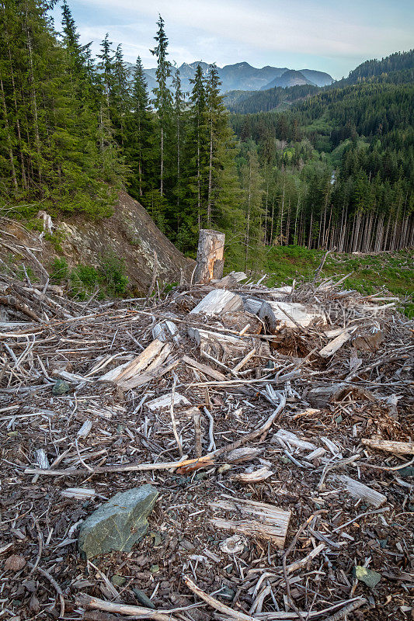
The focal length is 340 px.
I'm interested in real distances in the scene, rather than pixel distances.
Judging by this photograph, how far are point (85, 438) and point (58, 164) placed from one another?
13930mm

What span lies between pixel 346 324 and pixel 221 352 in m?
2.30

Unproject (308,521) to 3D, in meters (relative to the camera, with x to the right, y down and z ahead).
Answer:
(0.68, 1.42, 2.27)

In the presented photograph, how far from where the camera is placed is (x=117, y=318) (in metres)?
5.41

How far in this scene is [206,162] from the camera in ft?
64.0

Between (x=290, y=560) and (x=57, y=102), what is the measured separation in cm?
1627

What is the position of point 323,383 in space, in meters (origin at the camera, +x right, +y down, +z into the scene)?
(1.37, 0.85, 3.96)

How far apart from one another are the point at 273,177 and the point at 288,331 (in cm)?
5579

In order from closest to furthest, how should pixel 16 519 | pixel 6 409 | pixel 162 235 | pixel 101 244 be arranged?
pixel 16 519 → pixel 6 409 → pixel 101 244 → pixel 162 235

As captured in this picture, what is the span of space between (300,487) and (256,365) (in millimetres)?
2065

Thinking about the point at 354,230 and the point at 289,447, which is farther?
the point at 354,230

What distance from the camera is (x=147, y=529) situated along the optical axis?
217 centimetres

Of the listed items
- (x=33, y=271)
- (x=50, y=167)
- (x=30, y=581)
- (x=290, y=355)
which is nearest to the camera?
(x=30, y=581)

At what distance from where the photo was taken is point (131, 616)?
1.71m

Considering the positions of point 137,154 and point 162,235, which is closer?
point 162,235

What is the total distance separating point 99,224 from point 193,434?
50.5 ft

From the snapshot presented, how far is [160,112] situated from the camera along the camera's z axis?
25.3 metres

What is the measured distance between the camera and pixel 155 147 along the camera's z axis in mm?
25969

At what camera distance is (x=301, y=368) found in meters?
4.49

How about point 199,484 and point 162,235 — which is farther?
point 162,235

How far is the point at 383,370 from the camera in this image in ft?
14.0

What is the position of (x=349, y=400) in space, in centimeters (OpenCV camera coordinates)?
(147, 94, 349)

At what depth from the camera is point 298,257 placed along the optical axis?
133 feet
